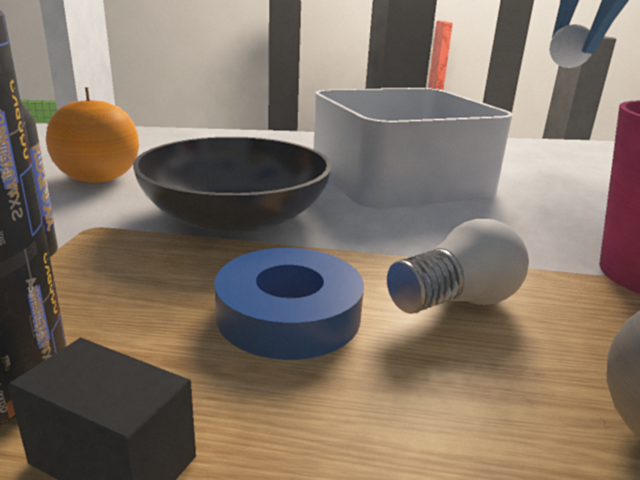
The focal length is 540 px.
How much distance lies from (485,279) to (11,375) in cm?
19.6

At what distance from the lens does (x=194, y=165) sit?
1.295ft

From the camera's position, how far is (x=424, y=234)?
0.36 m

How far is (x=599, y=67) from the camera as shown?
1954 mm

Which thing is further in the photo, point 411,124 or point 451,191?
point 451,191

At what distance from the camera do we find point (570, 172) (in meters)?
0.50

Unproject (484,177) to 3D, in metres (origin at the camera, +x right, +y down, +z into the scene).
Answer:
(0.128, -0.049, 0.417)

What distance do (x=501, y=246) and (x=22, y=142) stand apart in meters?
0.20

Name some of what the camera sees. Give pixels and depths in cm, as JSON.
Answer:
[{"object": "block", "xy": [104, 416], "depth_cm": 14.9}]

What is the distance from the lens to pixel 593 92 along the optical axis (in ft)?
6.54

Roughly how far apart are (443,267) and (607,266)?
0.416 feet

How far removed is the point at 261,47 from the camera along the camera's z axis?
3.22 meters

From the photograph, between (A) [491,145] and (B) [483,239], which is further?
(A) [491,145]

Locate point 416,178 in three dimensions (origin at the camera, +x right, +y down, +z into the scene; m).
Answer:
(0.071, -0.045, 0.394)

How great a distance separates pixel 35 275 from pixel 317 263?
0.13 m

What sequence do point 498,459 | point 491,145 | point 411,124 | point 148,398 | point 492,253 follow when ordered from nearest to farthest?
point 148,398 < point 498,459 < point 492,253 < point 411,124 < point 491,145

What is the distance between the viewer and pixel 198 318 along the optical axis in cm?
25.3

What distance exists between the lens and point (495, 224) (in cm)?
26.1
